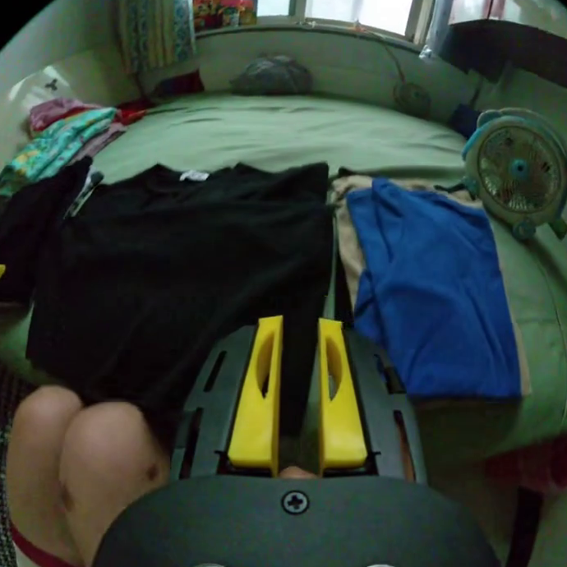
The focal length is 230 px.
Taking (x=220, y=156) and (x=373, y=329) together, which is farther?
(x=220, y=156)

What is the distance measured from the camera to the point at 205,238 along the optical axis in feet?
1.248

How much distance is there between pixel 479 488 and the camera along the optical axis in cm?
45.7

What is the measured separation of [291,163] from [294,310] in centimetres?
41.7

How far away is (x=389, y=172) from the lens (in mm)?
497

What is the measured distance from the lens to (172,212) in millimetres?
417

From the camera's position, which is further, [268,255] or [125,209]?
[125,209]

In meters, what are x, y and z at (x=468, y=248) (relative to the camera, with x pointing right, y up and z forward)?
(0.302, 0.073, 0.308)

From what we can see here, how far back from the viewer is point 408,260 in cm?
26.8

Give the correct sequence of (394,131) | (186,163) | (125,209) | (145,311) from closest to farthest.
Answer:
(145,311)
(125,209)
(186,163)
(394,131)

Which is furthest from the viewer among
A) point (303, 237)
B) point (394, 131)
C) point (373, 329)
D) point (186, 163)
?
point (394, 131)

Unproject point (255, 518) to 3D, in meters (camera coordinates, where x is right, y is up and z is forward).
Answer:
(-0.008, -0.051, 0.033)

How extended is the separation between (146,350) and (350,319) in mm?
267

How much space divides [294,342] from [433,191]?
1.317ft

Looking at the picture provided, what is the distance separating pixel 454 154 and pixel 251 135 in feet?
2.686

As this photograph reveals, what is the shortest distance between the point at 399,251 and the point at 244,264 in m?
0.219

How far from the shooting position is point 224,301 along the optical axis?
310 mm

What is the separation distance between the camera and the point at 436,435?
0.694ft

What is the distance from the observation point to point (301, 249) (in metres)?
0.353

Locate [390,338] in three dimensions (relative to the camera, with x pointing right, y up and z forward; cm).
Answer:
(10.7, -5.2, 21.0)

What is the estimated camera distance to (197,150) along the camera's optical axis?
621 mm

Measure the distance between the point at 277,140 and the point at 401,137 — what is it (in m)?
0.533

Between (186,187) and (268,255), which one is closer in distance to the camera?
(268,255)
